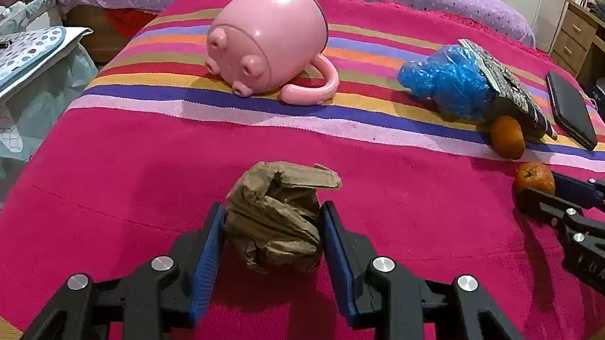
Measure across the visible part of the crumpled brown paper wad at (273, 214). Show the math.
Physical size ≈ 3.5 cm
Endpoints: (225, 201), (316, 226)
Size in the image = √((316 - 225)² + (226 - 201)²) = 94 px
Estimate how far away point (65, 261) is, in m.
0.108
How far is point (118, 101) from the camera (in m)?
0.199
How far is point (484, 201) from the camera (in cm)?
14.7
